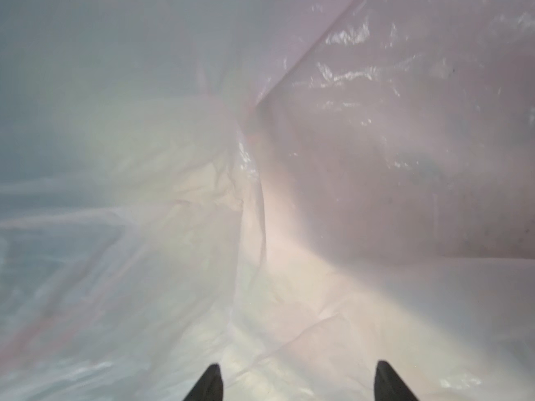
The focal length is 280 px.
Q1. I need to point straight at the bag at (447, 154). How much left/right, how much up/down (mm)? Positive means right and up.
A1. (+105, +39)

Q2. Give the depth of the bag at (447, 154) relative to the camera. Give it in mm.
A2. 187

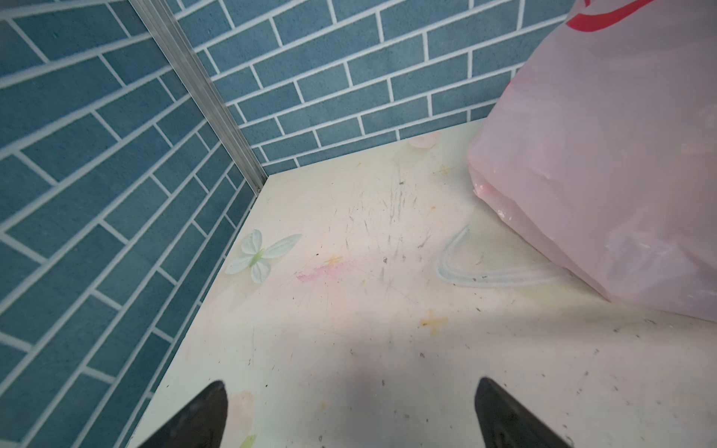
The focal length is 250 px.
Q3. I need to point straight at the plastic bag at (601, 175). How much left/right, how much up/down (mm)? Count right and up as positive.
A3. (+157, +51)

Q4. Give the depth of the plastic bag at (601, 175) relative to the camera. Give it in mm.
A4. 156

